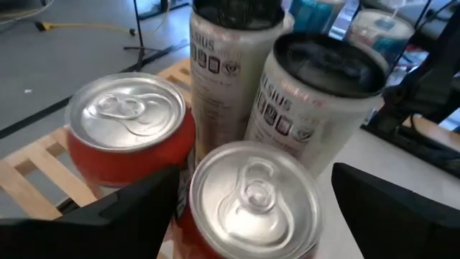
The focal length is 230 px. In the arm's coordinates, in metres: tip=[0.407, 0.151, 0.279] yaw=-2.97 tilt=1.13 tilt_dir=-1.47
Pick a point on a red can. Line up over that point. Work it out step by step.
Red can: at (130, 119)
Spot straight below the gripper: (253, 172)
Error right in the image ≈ -0.060 m
Error up in the image ≈ 0.017 m
Image right, in the arm's axes = (cos(yaw), sin(yaw)) = (cos(-2.97), sin(-2.97)) = (-0.985, -0.171)
Image up, in the arm's axes = (-sin(yaw), cos(yaw)) = (0.171, -0.985)
Move = error right · image right + error up · image up = -0.060 · (-0.985, -0.171) + 0.017 · (0.171, -0.985) = (0.062, -0.006) m
Target = tip + move = (0.407, 0.151) + (0.062, -0.006) = (0.469, 0.145) m
Length of the move = √(0.062² + (-0.006)²) = 0.062 m
Lined up before the move (within 0.02 m)? 0.062 ≥ 0.02, so no
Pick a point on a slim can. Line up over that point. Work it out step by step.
Slim can: at (323, 78)
Spot straight below the gripper: (253, 172)
Error right in the image ≈ 0.023 m
Error up in the image ≈ 0.022 m
Image right, in the arm's axes = (cos(yaw), sin(yaw)) = (cos(-2.97), sin(-2.97)) = (-0.985, -0.171)
Image up, in the arm's axes = (-sin(yaw), cos(yaw)) = (0.171, -0.985)
Move = error right · image right + error up · image up = 0.023 · (-0.985, -0.171) + 0.022 · (0.171, -0.985) = (-0.019, -0.026) m
Target = tip + move = (0.407, 0.151) + (-0.019, -0.026) = (0.388, 0.125) m
Length of the move = √((-0.019)² + (-0.026)²) = 0.032 m
Lined up before the move (within 0.02 m)? 0.032 ≥ 0.02, so no
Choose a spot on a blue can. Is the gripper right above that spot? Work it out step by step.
Blue can: at (315, 14)
Spot straight below the gripper: (253, 172)
Error right in the image ≈ 0.072 m
Error up in the image ≈ 0.187 m
Image right, in the arm's axes = (cos(yaw), sin(yaw)) = (cos(-2.97), sin(-2.97)) = (-0.985, -0.171)
Image up, in the arm's axes = (-sin(yaw), cos(yaw)) = (0.171, -0.985)
Move = error right · image right + error up · image up = 0.072 · (-0.985, -0.171) + 0.187 · (0.171, -0.985) = (-0.039, -0.197) m
Target = tip + move = (0.407, 0.151) + (-0.039, -0.197) = (0.368, -0.046) m
Length of the move = √((-0.039)² + (-0.197)²) = 0.201 m
Lined up (within 0.02 m)? 0.201 ≥ 0.02, so no
